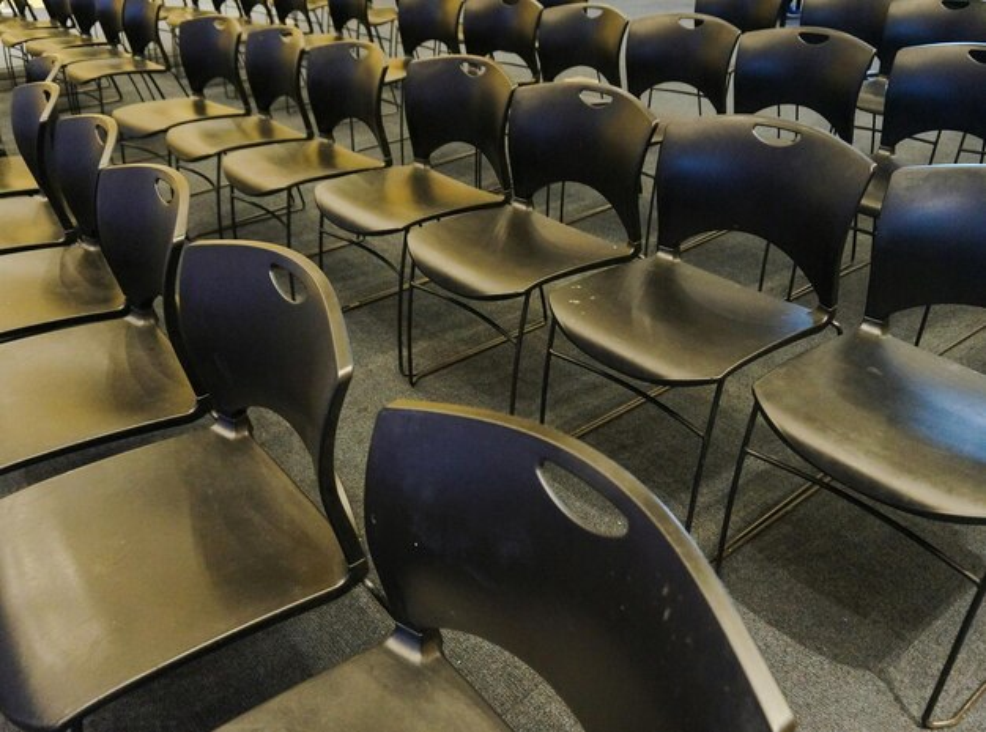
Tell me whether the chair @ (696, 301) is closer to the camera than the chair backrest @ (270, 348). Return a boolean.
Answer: False
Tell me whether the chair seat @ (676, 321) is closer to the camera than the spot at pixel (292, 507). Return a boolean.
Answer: False
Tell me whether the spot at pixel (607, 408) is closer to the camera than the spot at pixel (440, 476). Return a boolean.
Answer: False
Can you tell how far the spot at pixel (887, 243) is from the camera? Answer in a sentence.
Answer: That's 1.87 m.
